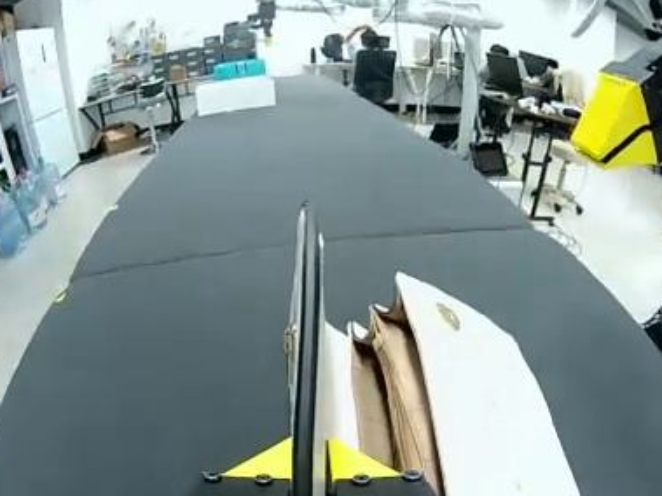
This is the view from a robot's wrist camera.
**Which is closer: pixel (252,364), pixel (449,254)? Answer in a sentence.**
Between pixel (252,364) and pixel (449,254), the lens is nearest to pixel (252,364).

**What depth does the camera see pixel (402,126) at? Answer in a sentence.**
The distance from the camera to pixel (402,126) is 102 centimetres.

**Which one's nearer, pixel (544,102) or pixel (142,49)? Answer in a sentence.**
Looking at pixel (544,102) and pixel (142,49), what sits nearer the lens is pixel (544,102).

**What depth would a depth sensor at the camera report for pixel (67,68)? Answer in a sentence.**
Pixel (67,68) has a depth from the camera of 342 centimetres.

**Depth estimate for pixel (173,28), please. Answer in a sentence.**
The camera is separated from pixel (173,28) by 408 centimetres.

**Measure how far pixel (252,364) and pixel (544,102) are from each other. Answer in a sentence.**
A string stretched from pixel (252,364) to pixel (544,102) would measure 228 centimetres.

